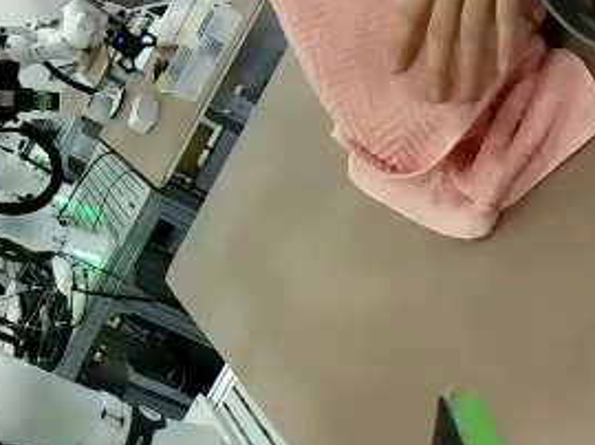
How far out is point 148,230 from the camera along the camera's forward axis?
2090 mm

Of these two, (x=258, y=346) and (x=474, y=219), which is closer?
(x=474, y=219)

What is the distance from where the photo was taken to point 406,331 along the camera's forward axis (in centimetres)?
68.9

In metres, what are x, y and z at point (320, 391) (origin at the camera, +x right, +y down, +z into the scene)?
(0.024, 0.160, 0.749)

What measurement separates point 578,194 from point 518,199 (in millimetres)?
63

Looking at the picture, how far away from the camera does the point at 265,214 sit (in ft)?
3.42

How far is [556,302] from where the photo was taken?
556 mm

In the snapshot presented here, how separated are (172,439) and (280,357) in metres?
0.34

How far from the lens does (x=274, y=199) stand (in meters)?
1.04

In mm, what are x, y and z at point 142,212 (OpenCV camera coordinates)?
(-408, -26, 2074)

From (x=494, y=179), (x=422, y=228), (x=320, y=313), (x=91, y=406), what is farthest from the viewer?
(x=91, y=406)

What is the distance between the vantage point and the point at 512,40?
56.1 cm

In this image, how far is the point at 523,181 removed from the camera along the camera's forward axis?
0.64 metres

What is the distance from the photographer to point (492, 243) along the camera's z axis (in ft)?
2.12

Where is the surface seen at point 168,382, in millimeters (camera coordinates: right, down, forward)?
(-389, 493, 2398)

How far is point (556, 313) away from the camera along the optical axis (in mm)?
552

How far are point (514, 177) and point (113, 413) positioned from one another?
0.67 m

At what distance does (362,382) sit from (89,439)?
1.607 ft

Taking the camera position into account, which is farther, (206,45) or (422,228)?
(206,45)

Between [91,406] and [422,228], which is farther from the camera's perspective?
[91,406]

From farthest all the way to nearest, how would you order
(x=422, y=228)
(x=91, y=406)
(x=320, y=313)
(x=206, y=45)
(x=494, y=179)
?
(x=206, y=45)
(x=91, y=406)
(x=320, y=313)
(x=422, y=228)
(x=494, y=179)

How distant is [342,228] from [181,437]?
44.4cm

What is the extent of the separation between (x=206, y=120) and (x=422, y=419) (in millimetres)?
1726
